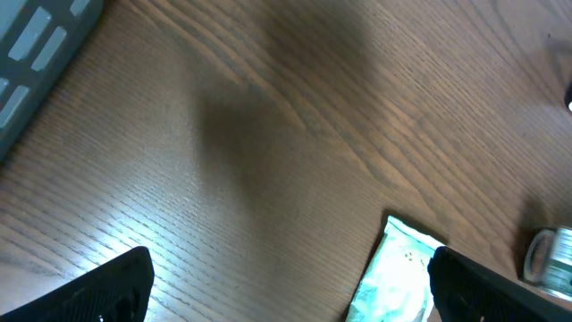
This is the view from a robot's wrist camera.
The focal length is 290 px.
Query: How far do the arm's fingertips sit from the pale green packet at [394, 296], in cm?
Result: 18.7 cm
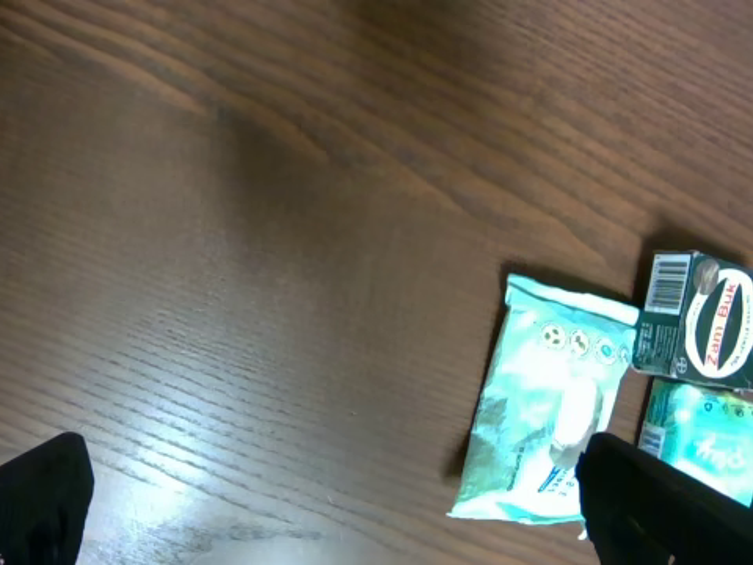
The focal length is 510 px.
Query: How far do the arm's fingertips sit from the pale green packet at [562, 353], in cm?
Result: 18.7 cm
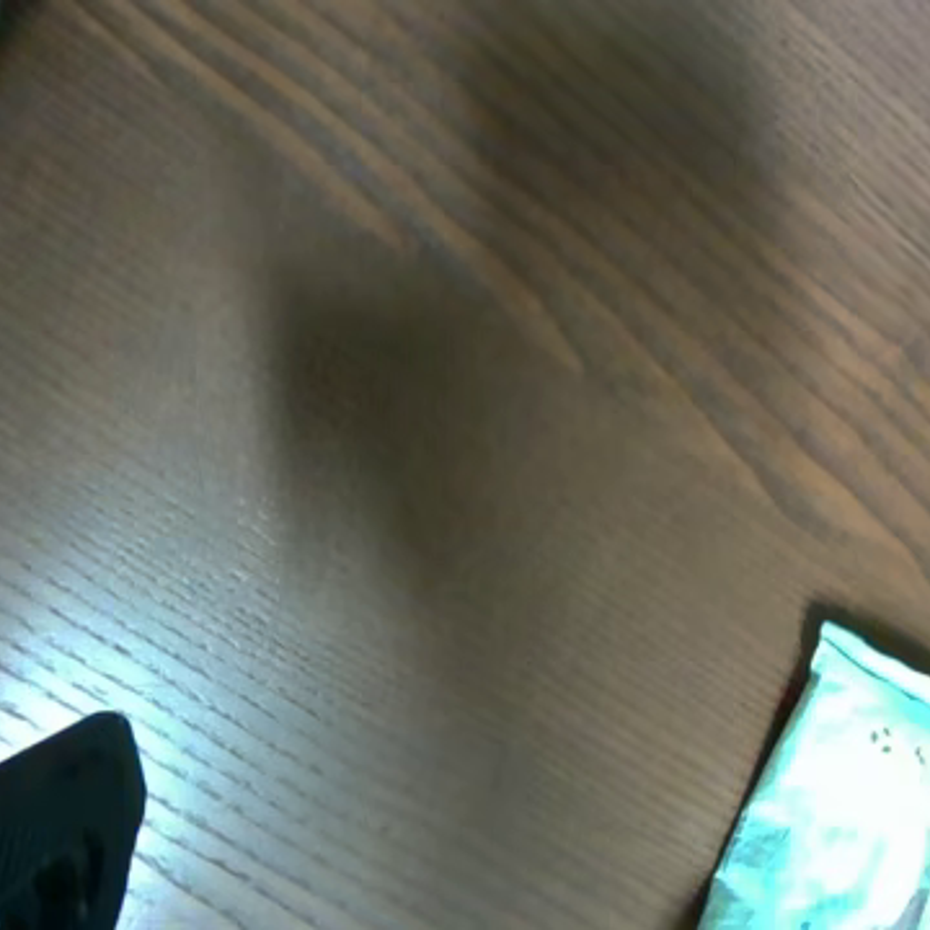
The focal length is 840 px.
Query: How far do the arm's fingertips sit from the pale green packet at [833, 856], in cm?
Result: 18.6 cm
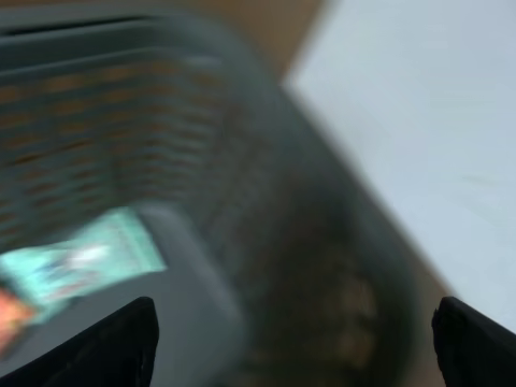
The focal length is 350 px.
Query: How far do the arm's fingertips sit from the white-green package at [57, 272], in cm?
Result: 33.3 cm
